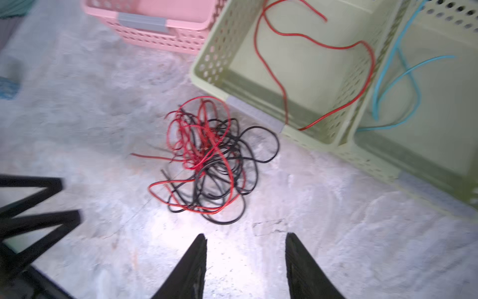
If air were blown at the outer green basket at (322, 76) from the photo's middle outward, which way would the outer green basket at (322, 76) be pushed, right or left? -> right
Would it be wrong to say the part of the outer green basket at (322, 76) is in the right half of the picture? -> no
